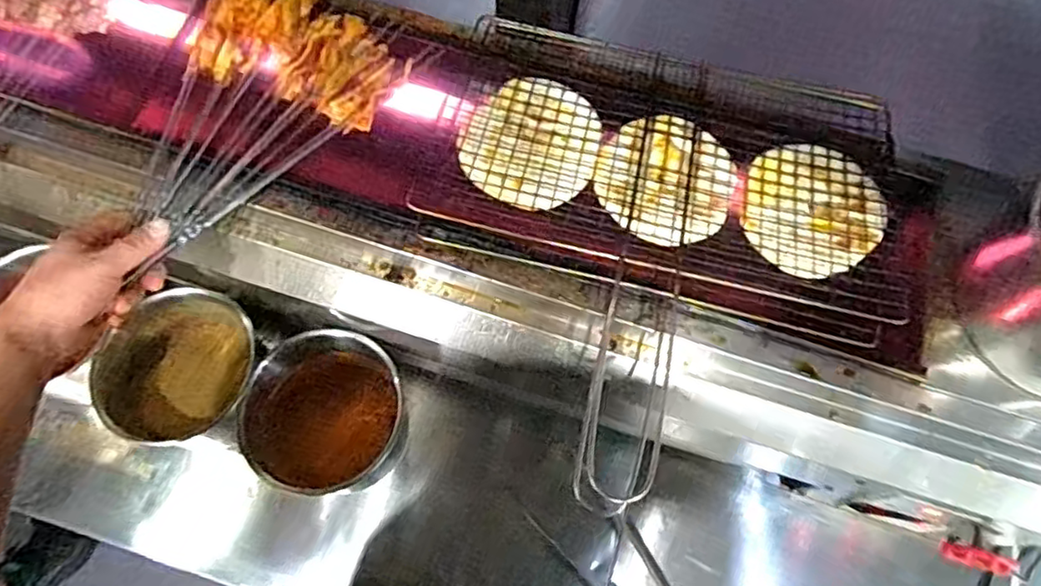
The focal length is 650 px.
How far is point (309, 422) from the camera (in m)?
0.618
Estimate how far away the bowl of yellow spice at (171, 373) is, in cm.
66.9
